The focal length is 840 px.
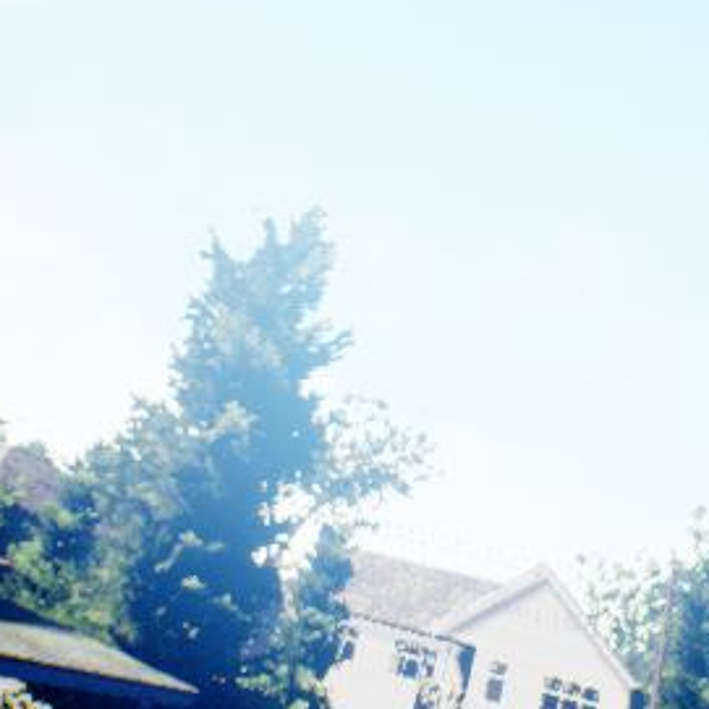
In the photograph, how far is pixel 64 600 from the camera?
2261cm

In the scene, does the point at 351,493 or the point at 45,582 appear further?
the point at 351,493

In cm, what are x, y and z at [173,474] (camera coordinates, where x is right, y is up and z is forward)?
(-427, -281, 2135)

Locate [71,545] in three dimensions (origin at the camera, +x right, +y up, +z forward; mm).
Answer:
(-15643, -10468, 50527)

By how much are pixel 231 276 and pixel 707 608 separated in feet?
84.8

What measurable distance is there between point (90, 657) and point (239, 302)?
9491 mm

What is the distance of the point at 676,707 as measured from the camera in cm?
3405

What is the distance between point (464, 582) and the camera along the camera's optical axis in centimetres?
5492

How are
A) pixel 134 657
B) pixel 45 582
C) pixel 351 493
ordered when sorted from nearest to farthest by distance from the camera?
pixel 134 657 < pixel 45 582 < pixel 351 493

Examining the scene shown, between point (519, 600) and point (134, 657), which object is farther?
point (519, 600)

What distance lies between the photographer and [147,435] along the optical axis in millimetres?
21612

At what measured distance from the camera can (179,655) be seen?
791 inches

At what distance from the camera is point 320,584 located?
139 feet

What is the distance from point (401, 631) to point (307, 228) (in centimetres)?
3437

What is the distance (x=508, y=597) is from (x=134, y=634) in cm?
2769

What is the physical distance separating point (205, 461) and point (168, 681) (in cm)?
517

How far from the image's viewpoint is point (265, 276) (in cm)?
2210

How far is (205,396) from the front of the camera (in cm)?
2218

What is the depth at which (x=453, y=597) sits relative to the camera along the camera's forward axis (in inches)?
2095

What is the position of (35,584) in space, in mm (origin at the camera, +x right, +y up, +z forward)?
(-17044, -12203, 49074)

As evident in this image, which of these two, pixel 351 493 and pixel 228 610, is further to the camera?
pixel 351 493

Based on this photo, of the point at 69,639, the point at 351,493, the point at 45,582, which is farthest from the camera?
the point at 351,493

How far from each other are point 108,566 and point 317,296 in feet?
27.4
